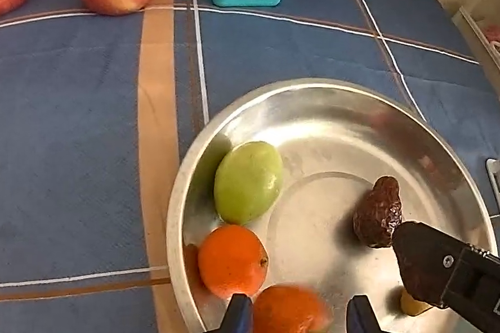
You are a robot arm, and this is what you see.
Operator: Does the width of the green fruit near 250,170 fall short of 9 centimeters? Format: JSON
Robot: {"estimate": true}
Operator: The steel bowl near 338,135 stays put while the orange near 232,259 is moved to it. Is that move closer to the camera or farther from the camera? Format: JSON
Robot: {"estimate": "farther"}
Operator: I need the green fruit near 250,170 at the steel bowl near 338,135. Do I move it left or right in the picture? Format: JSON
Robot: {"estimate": "right"}
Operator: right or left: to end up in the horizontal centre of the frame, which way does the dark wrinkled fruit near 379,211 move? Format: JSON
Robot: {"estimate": "left"}
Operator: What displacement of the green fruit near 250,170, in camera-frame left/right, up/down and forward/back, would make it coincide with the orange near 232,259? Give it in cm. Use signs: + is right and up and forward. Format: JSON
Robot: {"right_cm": -0.7, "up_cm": -4.5, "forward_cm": -2.0}
